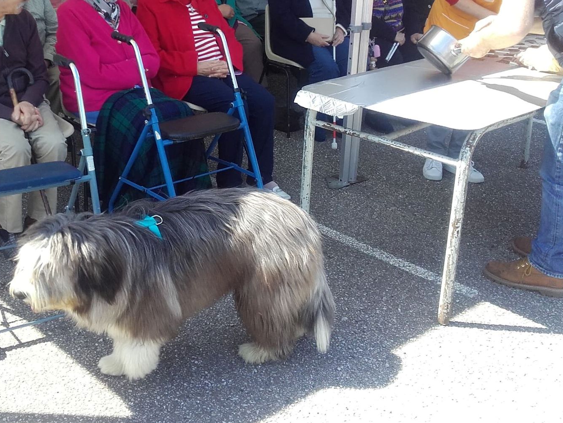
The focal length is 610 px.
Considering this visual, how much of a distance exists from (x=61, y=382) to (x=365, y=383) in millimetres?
1263

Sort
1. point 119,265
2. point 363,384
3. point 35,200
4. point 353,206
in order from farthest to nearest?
point 353,206 → point 35,200 → point 363,384 → point 119,265

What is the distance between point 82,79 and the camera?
3711 mm

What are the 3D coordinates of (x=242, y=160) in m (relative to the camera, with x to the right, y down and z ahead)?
(-0.31, -0.41, 4.87)

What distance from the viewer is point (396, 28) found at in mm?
5938

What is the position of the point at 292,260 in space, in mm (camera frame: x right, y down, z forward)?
(44, 191, 2407)

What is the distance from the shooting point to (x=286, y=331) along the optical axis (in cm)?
255

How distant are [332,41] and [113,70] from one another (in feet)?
8.22

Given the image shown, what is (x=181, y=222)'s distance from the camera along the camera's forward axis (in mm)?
2326

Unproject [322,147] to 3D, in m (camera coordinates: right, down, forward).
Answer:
(0.35, -0.56, 5.38)

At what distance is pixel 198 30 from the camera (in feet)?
13.6

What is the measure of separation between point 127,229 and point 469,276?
210cm

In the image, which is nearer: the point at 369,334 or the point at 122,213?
the point at 122,213

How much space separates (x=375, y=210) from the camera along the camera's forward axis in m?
4.27

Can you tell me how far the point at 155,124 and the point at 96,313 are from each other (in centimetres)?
148

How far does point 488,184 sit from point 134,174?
8.82 feet

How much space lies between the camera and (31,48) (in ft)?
11.5

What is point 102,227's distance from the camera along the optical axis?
2.15 m

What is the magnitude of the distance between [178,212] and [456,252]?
132 cm

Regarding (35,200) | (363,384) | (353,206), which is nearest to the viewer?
(363,384)

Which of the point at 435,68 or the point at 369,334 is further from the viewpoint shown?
the point at 435,68

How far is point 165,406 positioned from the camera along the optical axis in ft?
7.86

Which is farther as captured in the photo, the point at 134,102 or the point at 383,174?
the point at 383,174
